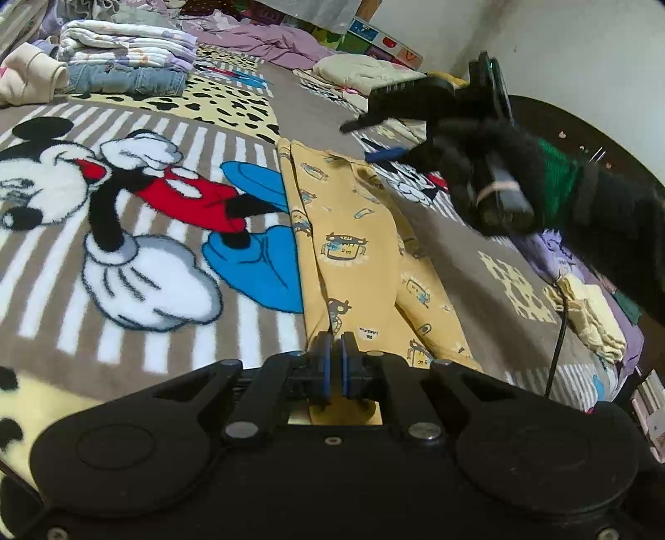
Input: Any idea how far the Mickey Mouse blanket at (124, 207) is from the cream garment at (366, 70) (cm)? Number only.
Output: 112.4
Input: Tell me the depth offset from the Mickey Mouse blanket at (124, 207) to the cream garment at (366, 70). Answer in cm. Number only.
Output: 83.2
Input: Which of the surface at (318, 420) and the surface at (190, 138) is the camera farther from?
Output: surface at (190, 138)
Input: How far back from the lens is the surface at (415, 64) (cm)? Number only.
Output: 161.0
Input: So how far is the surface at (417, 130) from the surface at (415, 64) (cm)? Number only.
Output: 111.6
